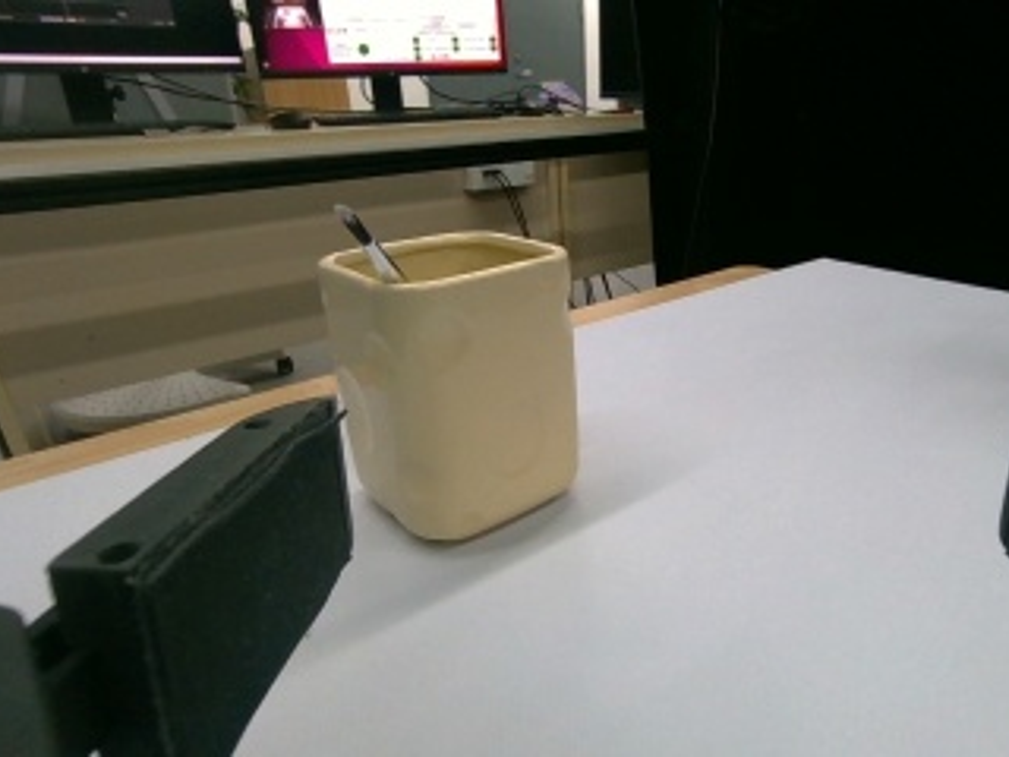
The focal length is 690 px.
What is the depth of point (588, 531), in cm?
28.4
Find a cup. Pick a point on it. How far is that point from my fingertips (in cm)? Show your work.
Where the fingertips would meet: pixel (661, 424), depth ≈ 11.4 cm
Cup: pixel (455, 386), depth ≈ 24.6 cm
Forward = object depth - fingertip depth = 24.6 - 11.4 = 13.2 cm
Right of the fingertips ≈ -6.3 cm
Down from the fingertips ≈ -0.5 cm
Straight-line distance = √(forward² + right² + down²) = √(13.2² + (-6.3)² + (-0.5)²) = 14.6 cm
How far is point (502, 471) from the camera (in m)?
0.273
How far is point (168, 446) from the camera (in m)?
0.377
